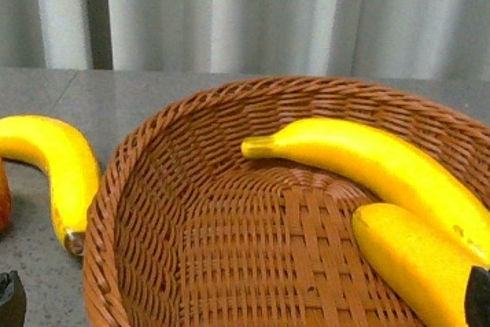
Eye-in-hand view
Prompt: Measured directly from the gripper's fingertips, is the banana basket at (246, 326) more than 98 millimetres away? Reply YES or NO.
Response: YES

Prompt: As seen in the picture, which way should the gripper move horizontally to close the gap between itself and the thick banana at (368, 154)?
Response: right

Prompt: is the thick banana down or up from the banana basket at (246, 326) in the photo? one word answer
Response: up

